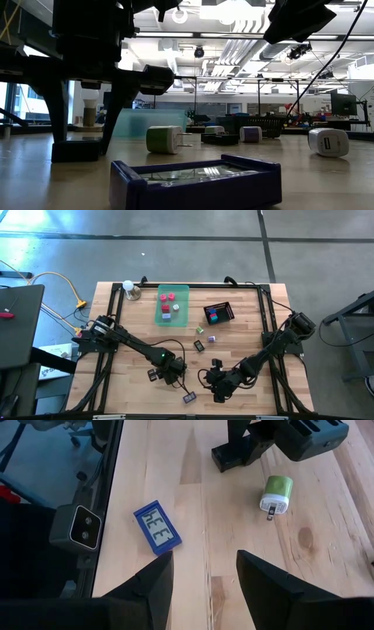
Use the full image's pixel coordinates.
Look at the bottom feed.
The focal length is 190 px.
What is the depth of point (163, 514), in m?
0.237
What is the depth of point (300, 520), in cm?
22.6
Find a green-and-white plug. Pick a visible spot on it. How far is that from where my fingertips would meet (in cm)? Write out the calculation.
Where the fingertips would meet: at (209, 557), depth: about 10.9 cm
Green-and-white plug: at (275, 494), depth: about 21.0 cm
Ahead = object depth - fingertip depth = 21.0 - 10.9 = 10.1 cm
Right of the fingertips: about 8.4 cm
Down from the fingertips: about -5.3 cm
Total distance = sqrt(ahead^2 + right^2 + down^2) = sqrt(10.1^2 + 8.4^2 + (-5.3)^2) = 14.2 cm
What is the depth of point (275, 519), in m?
0.230
